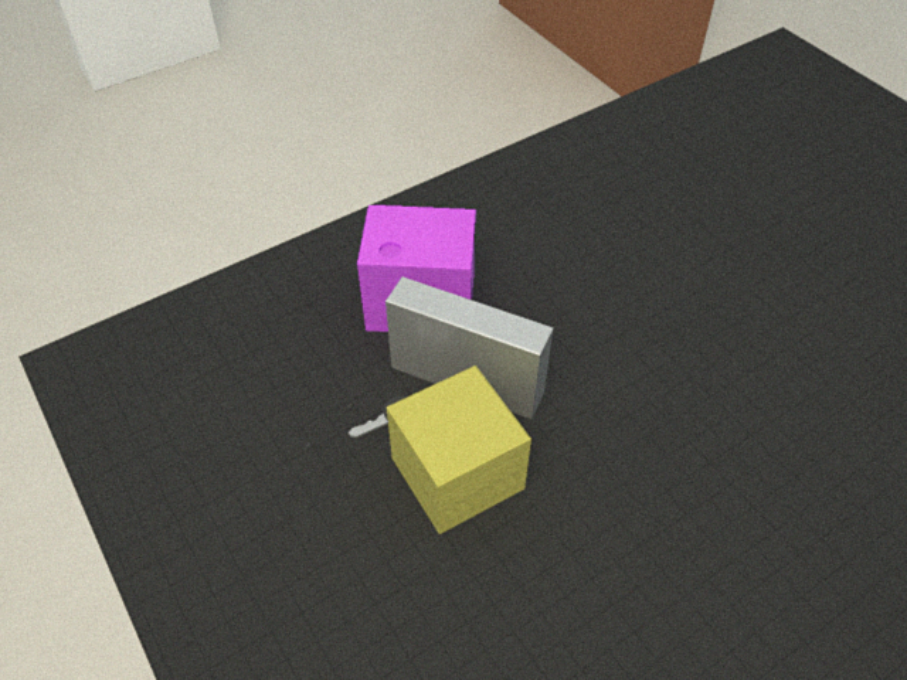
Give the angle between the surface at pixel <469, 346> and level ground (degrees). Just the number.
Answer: 90
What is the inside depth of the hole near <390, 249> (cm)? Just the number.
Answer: 0.3
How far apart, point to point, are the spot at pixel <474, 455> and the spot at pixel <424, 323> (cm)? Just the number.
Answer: 9.4
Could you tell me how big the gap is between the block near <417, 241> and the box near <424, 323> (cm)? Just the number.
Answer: 1.0
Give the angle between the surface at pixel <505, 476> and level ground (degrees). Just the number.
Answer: 90
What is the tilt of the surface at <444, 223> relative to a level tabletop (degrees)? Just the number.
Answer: 0
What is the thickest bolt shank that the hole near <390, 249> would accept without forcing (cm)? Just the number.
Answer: 1.4
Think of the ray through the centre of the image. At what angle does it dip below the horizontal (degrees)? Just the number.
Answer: 51
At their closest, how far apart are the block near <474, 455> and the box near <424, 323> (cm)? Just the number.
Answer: 1.4
